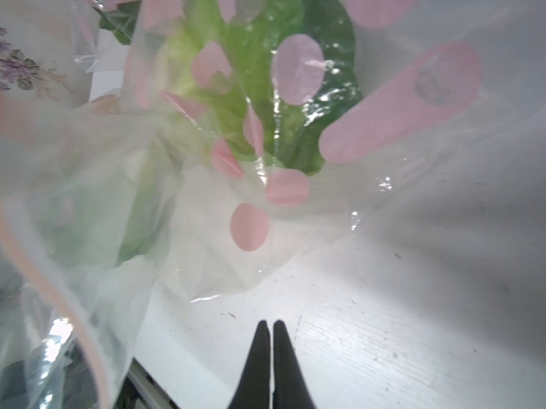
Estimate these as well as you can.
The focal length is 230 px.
Which is farther away in this picture, the spot at (325, 288) or the spot at (199, 346)? Answer: the spot at (199, 346)
Which is further off, the spot at (502, 240) or the spot at (51, 35)? Answer: the spot at (51, 35)
Does the spot at (334, 277) appear closer to the camera than the spot at (63, 25) in this picture? Answer: yes
From where this photo was taken, how far away is the spot at (528, 193)? Answer: approximately 5 inches
